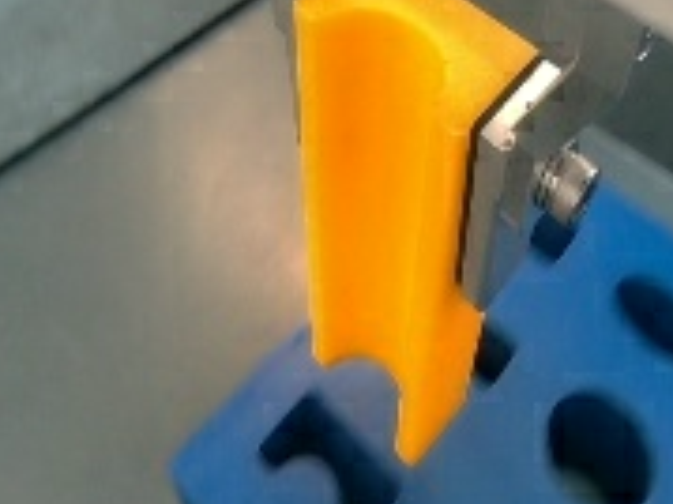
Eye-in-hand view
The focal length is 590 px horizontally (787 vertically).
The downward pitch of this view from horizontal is 45°.
